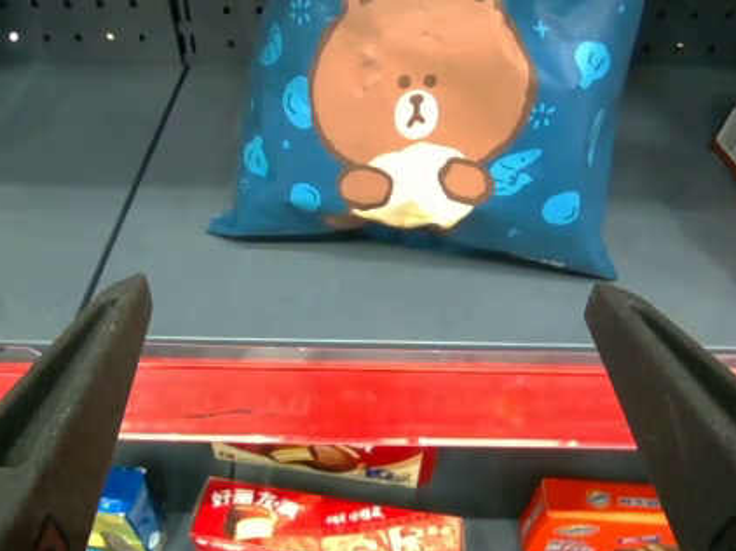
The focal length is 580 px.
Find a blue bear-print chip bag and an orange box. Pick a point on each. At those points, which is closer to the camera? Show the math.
Blue bear-print chip bag: at (433, 107), depth ≈ 23.4 cm
Orange box: at (592, 522), depth ≈ 58.5 cm
Comparison: 23.4 < 58.5
Closer to the camera: blue bear-print chip bag
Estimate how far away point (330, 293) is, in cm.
29.3
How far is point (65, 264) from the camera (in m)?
0.307
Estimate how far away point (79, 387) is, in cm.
8.6
